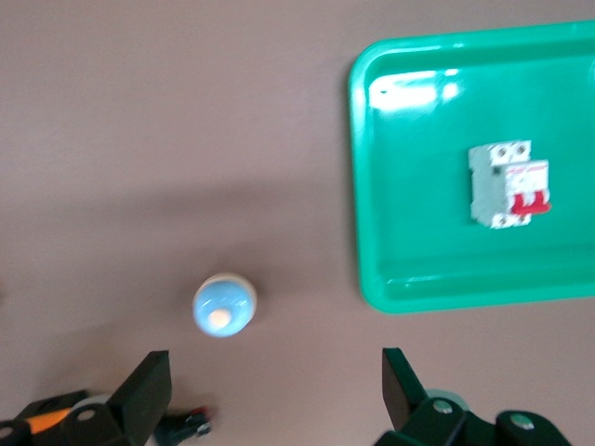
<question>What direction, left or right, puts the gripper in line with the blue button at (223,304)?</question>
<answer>left</answer>
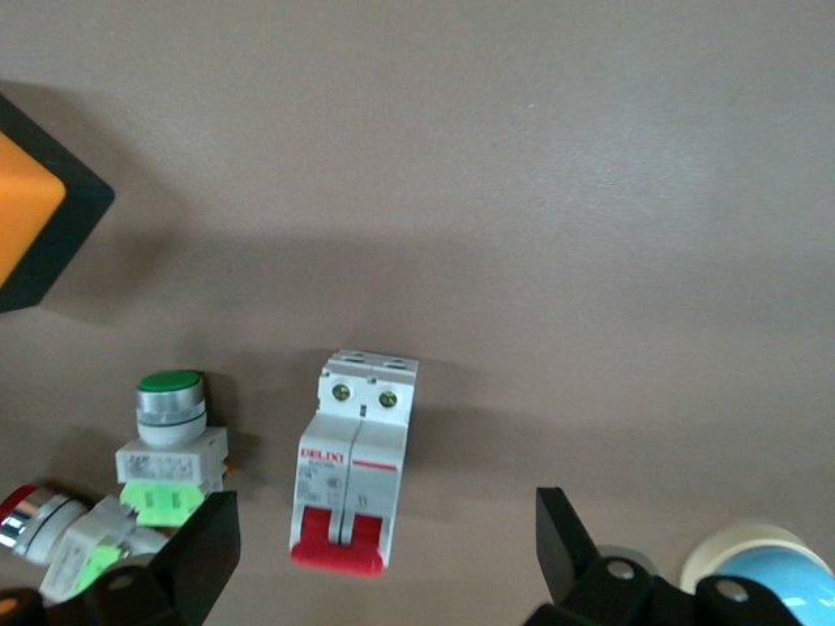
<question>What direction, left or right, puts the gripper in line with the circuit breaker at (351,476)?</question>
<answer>left</answer>
